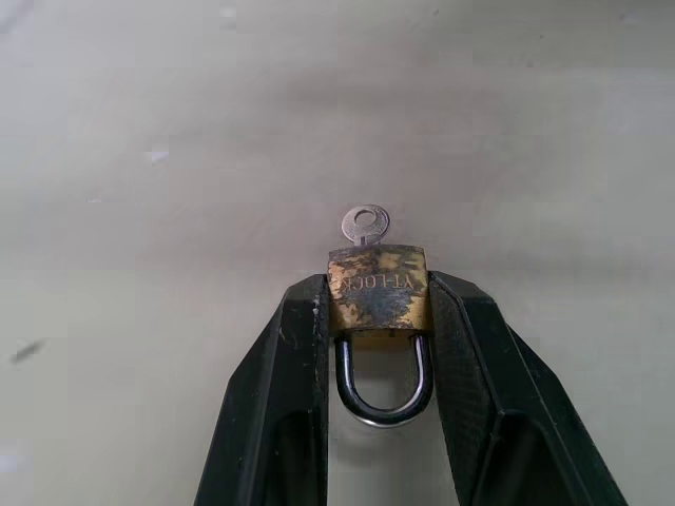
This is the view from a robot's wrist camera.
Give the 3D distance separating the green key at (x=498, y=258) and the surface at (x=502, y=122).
I can't see the green key here.
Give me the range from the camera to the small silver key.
11.5 cm
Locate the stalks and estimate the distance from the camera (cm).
This photo doesn't show any stalks.
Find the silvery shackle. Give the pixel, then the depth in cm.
(x=385, y=393), 9.5 cm
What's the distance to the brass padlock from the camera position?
9.2 cm
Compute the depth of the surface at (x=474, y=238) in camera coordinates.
11.6 cm
